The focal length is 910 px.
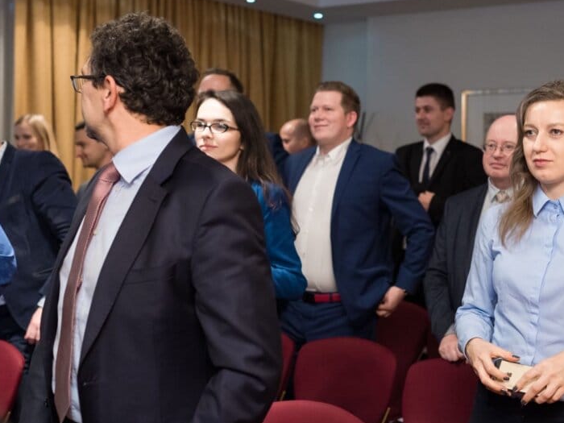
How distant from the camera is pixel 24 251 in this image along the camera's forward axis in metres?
3.80

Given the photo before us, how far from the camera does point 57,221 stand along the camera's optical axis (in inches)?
147

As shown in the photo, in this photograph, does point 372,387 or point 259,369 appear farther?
point 372,387

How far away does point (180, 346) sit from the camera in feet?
5.40

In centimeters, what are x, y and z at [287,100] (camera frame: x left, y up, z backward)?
(-5, 108, -878)

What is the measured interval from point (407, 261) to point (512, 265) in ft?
5.85

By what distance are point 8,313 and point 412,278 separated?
1.72 m

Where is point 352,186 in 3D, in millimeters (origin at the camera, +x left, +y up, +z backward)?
(-313, 111, -4002)

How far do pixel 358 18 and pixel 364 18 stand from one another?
0.21 feet

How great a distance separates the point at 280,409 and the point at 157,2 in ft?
18.4

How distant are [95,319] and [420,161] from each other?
15.6ft

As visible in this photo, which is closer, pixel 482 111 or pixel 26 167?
pixel 26 167

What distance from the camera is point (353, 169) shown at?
4.03 m

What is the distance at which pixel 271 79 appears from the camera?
8.67 m

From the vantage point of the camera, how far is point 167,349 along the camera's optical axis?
1635 millimetres

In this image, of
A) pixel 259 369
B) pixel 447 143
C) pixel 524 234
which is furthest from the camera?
pixel 447 143

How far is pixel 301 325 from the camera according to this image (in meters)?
3.99

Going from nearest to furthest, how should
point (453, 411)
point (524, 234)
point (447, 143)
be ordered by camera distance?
1. point (524, 234)
2. point (453, 411)
3. point (447, 143)

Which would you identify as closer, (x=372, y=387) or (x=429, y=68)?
(x=372, y=387)

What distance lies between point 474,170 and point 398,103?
272 cm

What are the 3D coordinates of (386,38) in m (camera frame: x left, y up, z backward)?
(-0.98, 1.63, -8.46)

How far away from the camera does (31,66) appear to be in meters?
6.80

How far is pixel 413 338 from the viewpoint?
402 cm
